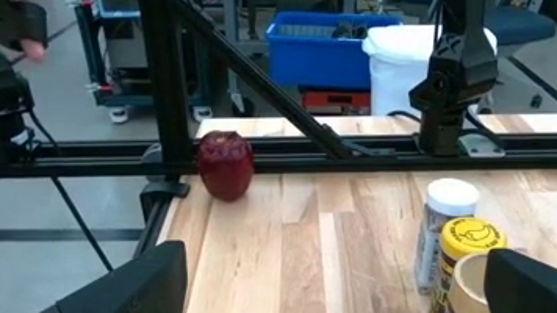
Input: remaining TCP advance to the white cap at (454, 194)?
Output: Close to 32.3 cm.
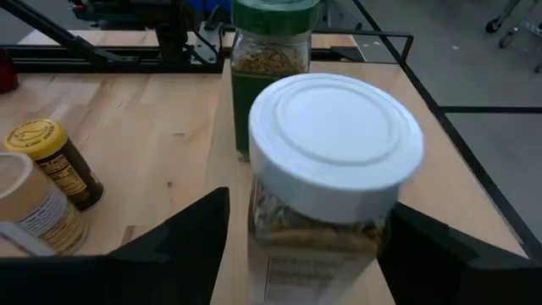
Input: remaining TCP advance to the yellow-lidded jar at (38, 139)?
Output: Close to 15.1 cm.
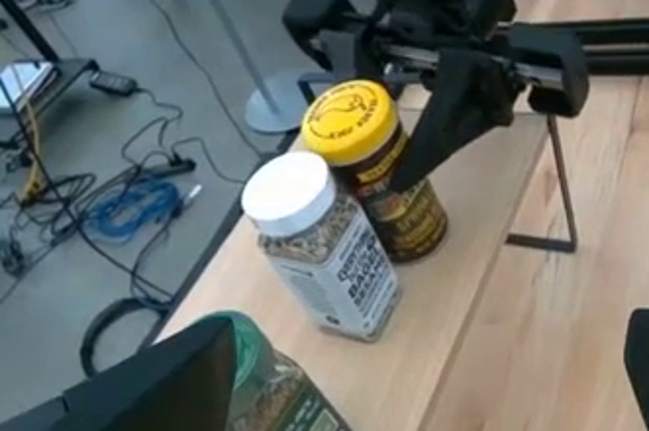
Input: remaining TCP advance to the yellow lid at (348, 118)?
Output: Close to 22.1 cm.
